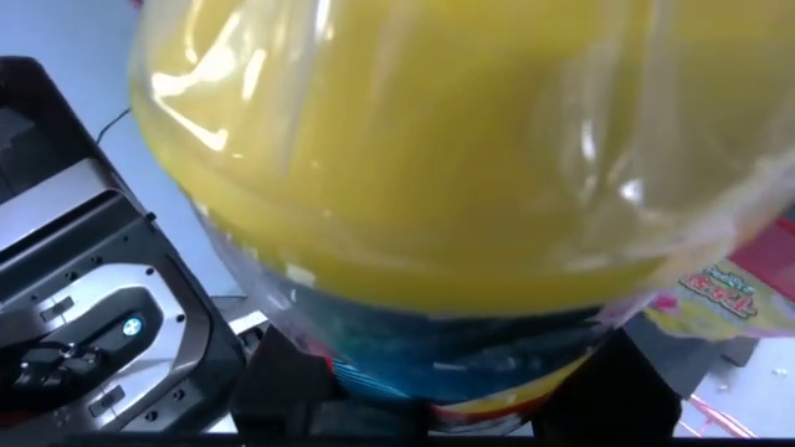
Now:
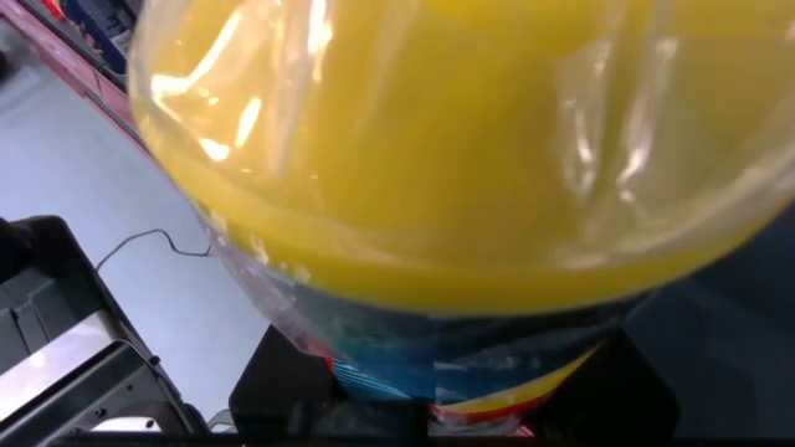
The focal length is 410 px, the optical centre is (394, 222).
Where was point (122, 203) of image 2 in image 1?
[121, 67]
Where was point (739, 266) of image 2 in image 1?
out of view
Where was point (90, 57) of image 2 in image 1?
out of view
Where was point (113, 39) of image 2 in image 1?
out of view
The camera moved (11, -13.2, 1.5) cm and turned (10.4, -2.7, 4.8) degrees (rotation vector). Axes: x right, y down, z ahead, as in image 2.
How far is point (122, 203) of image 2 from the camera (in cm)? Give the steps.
In image 1: (121, 67)
Lens distortion: small
Corrected for the turn = (121, 67) rotated by (-10.4, 2.7, -4.8) degrees = (151, 171)
Disparity in y = 171 - 203 = -32 px
Pixels from centre = 171 - 222 = -51 px
Depth = (focal length · move down - pixels from centre · move ahead) / disparity = (410 · (-13.2) - (-51) · 1.5) / (-32) = (-5412 - (-76.5)) / (-32) = -5335.5 / (-32) = 166.7 cm
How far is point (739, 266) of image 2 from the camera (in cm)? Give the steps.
In image 1: out of view, so can't triangulate
Depth by eye ≈ 25.5 cm
